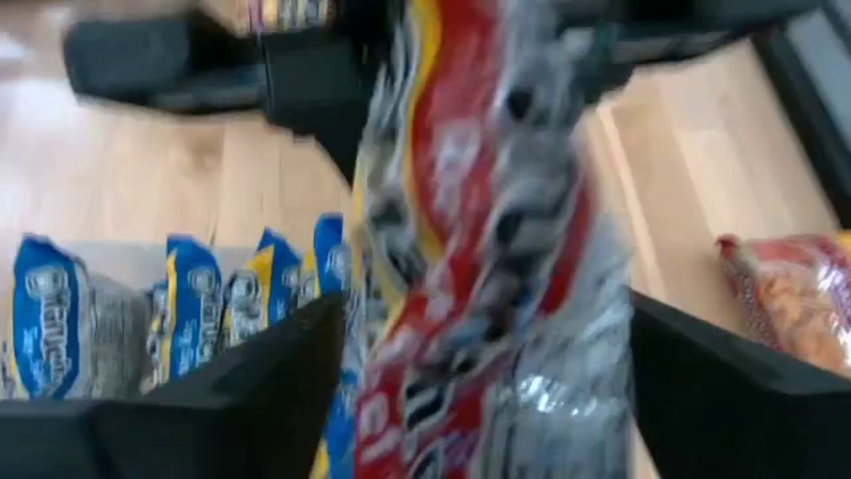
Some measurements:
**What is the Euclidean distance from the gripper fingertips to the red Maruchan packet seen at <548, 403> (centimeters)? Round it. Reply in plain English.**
About 4 centimeters straight-line.

